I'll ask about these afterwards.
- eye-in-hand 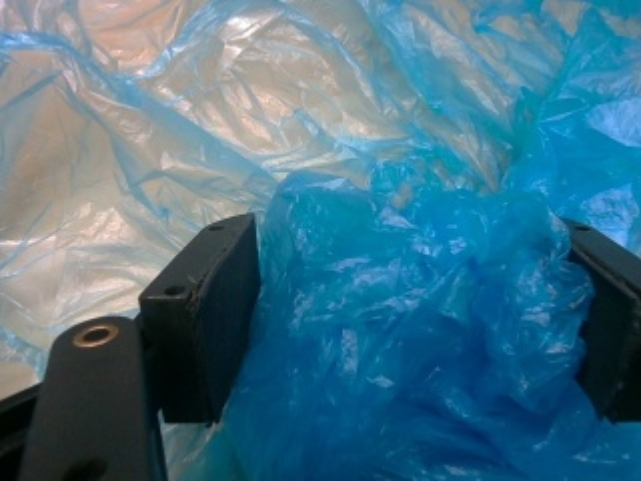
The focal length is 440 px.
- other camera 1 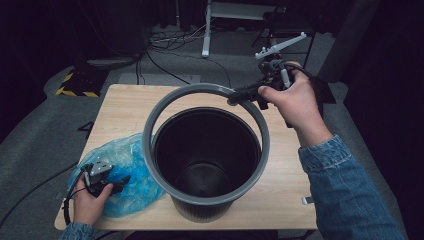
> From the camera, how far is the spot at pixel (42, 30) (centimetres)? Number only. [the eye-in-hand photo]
16.7
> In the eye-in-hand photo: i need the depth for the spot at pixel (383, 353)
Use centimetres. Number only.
8.3
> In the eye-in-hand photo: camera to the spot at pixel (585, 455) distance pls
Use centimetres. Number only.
7.8
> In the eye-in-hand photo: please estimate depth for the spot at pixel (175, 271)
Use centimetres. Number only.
8.2
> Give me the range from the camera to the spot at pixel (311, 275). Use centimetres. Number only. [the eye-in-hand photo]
9.5
